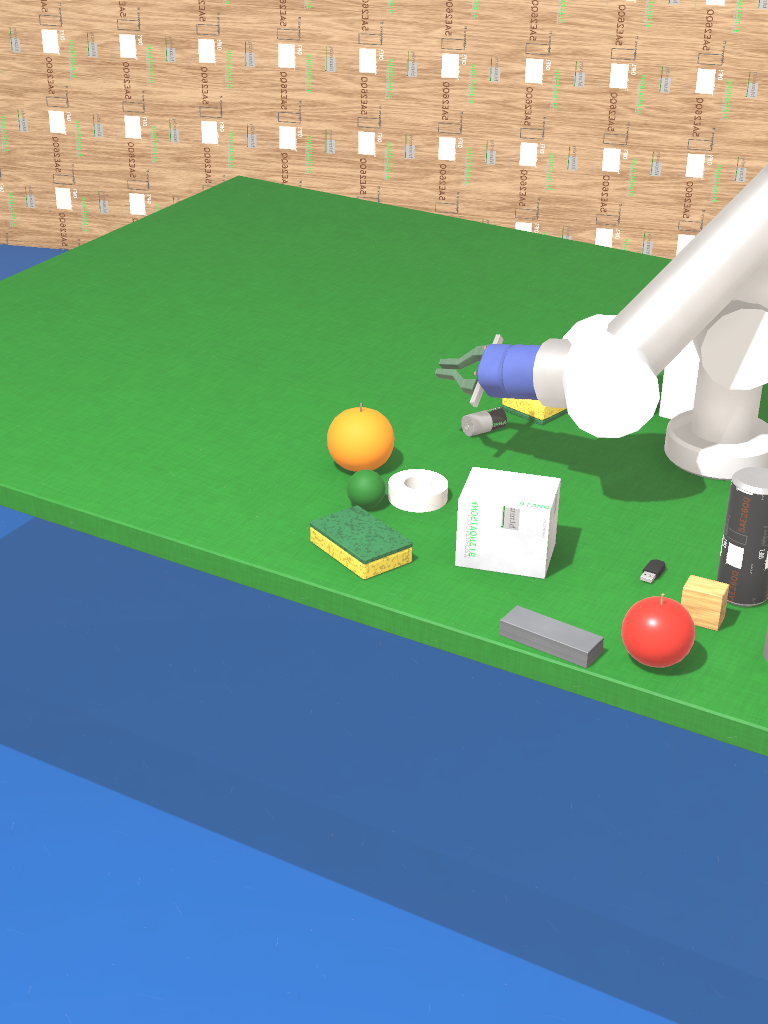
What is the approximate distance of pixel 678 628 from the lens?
4.591 feet

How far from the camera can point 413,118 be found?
4.07 meters

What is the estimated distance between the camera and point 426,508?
168.4 centimetres

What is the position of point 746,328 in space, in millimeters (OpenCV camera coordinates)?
(398, -202, 1682)

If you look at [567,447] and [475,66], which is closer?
[567,447]

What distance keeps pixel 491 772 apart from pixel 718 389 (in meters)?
0.87

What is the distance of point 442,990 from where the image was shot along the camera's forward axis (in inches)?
78.53

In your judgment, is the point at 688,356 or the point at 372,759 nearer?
the point at 688,356

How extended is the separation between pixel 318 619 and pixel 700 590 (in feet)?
4.43

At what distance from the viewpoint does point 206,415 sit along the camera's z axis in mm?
1888

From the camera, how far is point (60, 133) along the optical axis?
426.4 cm

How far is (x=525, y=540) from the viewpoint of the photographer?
1.55 meters

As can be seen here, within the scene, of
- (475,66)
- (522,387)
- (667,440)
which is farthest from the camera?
(475,66)

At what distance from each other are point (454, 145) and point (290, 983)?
264.4cm

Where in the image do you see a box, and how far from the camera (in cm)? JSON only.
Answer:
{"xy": [507, 522], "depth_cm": 154.6}

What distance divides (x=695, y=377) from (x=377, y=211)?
901mm

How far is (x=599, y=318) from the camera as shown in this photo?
5.437 ft

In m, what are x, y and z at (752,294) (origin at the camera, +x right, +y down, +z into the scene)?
(0.405, -0.239, 1.683)

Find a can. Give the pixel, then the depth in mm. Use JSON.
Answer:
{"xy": [746, 538], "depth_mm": 1489}
